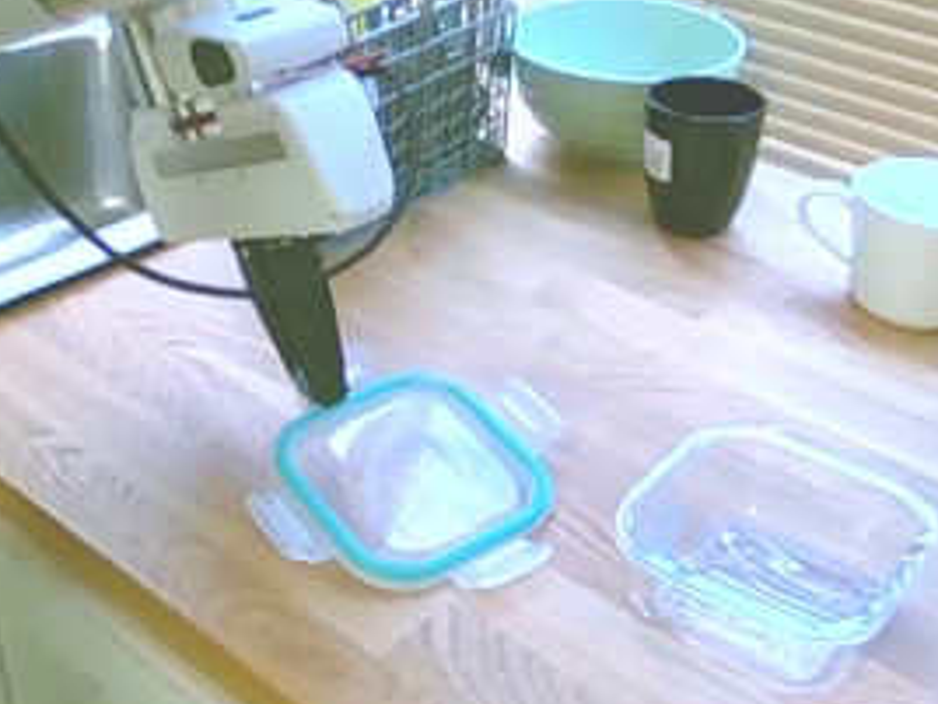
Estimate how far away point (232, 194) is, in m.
0.715
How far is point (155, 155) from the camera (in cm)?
77.2
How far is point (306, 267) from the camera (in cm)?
72.5
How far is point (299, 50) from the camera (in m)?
0.643
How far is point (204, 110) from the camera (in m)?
0.690
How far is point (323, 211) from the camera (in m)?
0.653
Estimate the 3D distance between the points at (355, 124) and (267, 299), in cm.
13.8
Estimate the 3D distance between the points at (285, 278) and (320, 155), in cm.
10.5
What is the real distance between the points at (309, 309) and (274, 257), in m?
0.034
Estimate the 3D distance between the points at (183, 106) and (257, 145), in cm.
4.6
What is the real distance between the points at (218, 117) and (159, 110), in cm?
6.7
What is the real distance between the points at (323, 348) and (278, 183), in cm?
10.8
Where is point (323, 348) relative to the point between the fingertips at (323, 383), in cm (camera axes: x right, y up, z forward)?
0.1, 2.0, -1.5
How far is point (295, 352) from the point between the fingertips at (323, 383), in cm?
2.5
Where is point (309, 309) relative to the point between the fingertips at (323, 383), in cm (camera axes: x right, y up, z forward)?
-0.6, 4.1, -2.5
